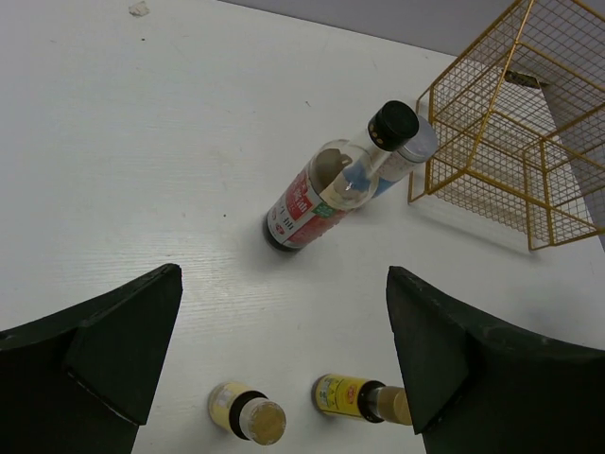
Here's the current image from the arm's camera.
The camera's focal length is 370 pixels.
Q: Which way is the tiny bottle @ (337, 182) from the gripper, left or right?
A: Right
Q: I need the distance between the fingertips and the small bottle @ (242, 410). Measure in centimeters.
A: 17.8 cm
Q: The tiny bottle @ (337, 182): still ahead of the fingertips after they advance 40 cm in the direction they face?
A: No
